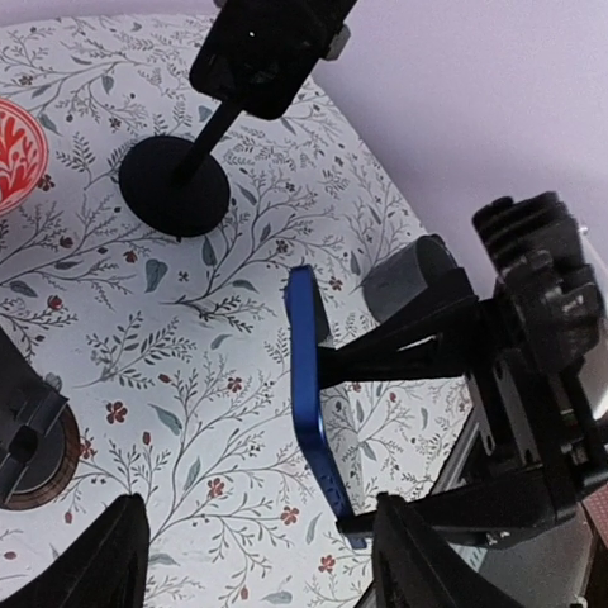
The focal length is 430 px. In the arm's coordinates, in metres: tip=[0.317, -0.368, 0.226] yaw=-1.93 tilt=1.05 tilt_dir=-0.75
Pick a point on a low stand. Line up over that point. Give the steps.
Low stand: pixel (174, 184)
Spot straight below the gripper: (85, 501)
Error right in the picture ≈ 0.035 m
Error up in the picture ≈ 0.278 m
Picture right, in the arm's axes = (cos(yaw), sin(yaw)) = (cos(-1.93), sin(-1.93)) = (-0.352, -0.936)
Picture up, in the arm's axes = (-sin(yaw), cos(yaw)) = (0.936, -0.352)
Move = error right × picture right + error up × picture up = 0.035 × (-0.352, -0.936) + 0.278 × (0.936, -0.352) = (0.248, -0.131) m
New position = tip + move = (0.317, -0.368) + (0.248, -0.131) = (0.565, -0.499) m
Distance to move = √(0.248² + (-0.131)²) = 0.280 m
Lined up before the move (within 0.02 m)? 0.280 ≥ 0.02, so no
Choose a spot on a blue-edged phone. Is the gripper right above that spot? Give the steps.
Blue-edged phone: pixel (303, 298)
Spot straight below the gripper: (85, 501)
Error right in the picture ≈ 0.025 m
Error up in the picture ≈ 0.072 m
Picture right, in the arm's axes = (cos(yaw), sin(yaw)) = (cos(-1.93), sin(-1.93)) = (-0.352, -0.936)
Picture up, in the arm's axes = (-sin(yaw), cos(yaw)) = (0.936, -0.352)
Move = error right × picture right + error up × picture up = 0.025 × (-0.352, -0.936) + 0.072 × (0.936, -0.352) = (0.059, -0.049) m
New position = tip + move = (0.317, -0.368) + (0.059, -0.049) = (0.376, -0.417) m
Distance to move = √(0.059² + (-0.049)²) = 0.077 m
Lined up (within 0.02 m)? 0.077 ≥ 0.02, so no
